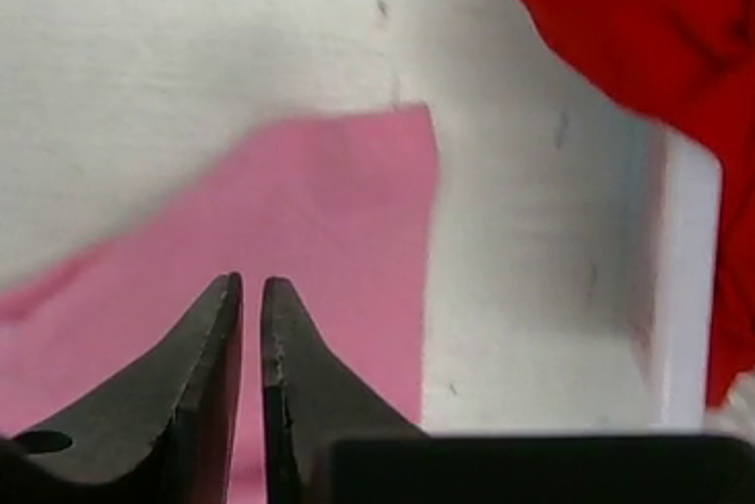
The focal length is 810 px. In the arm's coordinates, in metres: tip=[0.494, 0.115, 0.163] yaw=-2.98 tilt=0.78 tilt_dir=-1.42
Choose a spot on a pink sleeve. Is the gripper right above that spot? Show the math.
Pink sleeve: at (326, 213)
Spot straight below the gripper: (261, 207)
Gap right in the picture ≈ 0.024 m
Gap up in the picture ≈ -0.002 m
Picture right, in the arm's axes = (cos(yaw), sin(yaw)) = (cos(-2.98), sin(-2.98)) = (-0.987, -0.161)
Picture up, in the arm's axes = (-sin(yaw), cos(yaw)) = (0.161, -0.987)
Move = gap right · picture right + gap up · picture up = 0.024 · (-0.987, -0.161) + (-0.002) · (0.161, -0.987) = (-0.024, -0.002) m
Target = tip + move = (0.494, 0.115) + (-0.024, -0.002) = (0.470, 0.113) m
Distance to move = √((-0.024)² + (-0.002)²) = 0.024 m
Lined up (within 0.02 m)? 0.024 ≥ 0.02, so no
